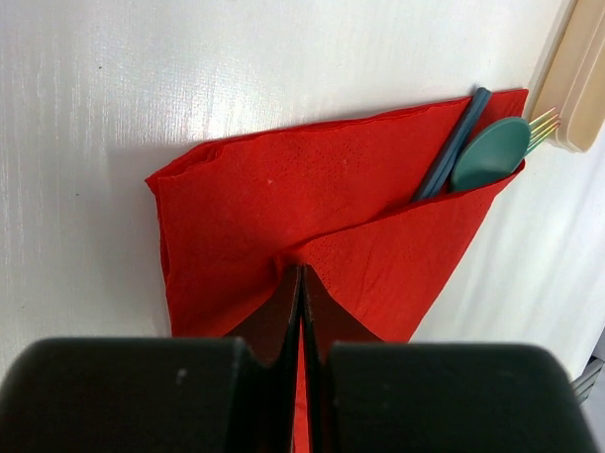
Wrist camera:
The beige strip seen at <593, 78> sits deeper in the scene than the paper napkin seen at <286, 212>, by 6.2 cm.
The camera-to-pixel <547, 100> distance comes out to 20.6 cm.
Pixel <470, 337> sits 27.2 cm from the camera.
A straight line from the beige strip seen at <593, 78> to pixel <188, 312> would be 22.8 cm long.
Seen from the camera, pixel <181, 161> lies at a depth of 11.0 cm.
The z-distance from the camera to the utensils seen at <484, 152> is 18.1 cm.
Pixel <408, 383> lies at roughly 3.2 cm from the camera.
